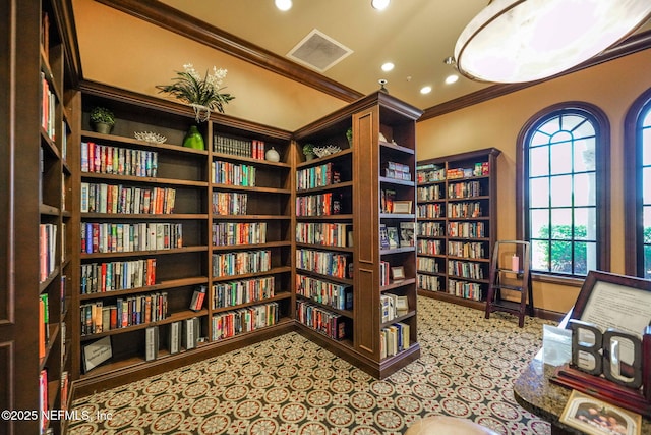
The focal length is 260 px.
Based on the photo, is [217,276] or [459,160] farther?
[459,160]

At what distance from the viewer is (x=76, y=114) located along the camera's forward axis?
1979 mm

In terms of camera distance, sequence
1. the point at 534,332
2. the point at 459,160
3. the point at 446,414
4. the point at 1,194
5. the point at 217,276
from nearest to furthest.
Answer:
1. the point at 1,194
2. the point at 446,414
3. the point at 217,276
4. the point at 534,332
5. the point at 459,160

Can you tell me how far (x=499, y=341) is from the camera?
9.55 ft

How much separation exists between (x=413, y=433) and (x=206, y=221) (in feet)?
7.97

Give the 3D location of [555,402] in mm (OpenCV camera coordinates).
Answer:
(695, 559, 783)

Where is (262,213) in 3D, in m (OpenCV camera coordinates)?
(-0.78, -0.05, 3.24)

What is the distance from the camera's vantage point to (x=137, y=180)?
7.43 ft

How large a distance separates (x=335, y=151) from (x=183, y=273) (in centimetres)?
207

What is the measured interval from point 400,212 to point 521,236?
250 centimetres

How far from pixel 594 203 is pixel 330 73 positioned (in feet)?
12.9

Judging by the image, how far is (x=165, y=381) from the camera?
2229mm

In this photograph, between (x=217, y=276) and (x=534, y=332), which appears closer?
(x=217, y=276)

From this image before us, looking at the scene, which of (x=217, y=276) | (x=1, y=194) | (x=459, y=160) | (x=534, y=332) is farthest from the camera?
(x=459, y=160)

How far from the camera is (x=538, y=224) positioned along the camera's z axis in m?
3.85

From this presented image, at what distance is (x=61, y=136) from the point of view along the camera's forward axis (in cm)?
151

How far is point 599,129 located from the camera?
3.28m

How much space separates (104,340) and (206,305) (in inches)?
32.4

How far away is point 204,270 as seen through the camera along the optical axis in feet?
8.85

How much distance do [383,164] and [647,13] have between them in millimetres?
1690

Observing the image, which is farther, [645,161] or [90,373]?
[645,161]

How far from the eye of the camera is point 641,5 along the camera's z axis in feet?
3.74

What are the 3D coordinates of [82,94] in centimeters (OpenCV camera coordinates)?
(-192, -97, 205)
